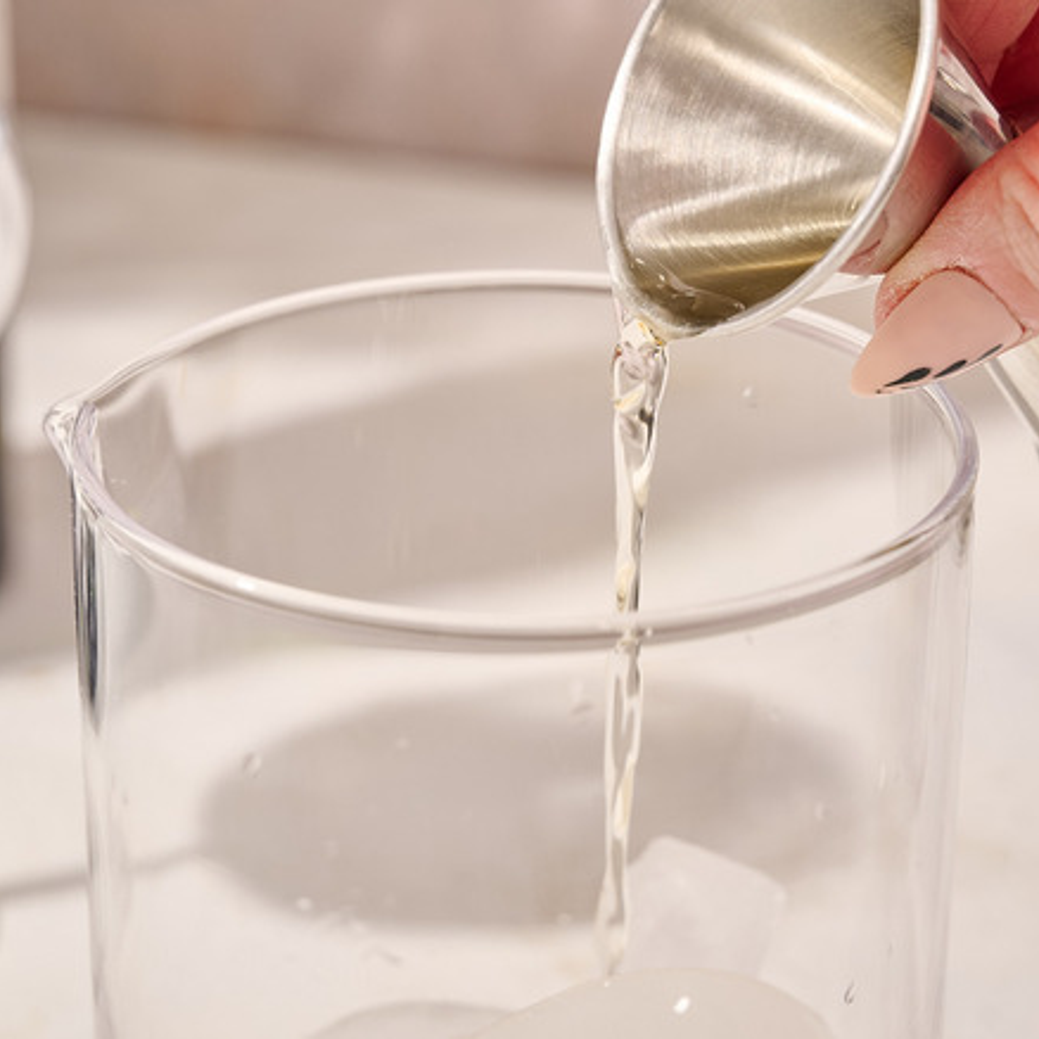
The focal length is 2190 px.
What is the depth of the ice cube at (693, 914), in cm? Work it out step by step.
Edges: (627, 903), (787, 903)
Actual size ≈ 2.3 cm
Size in pixels = 787 - 627 = 160 px
Distance from the camera = focal length * actual size / size in pixels = 2190 * 2.3 / 160 = 31.5 cm
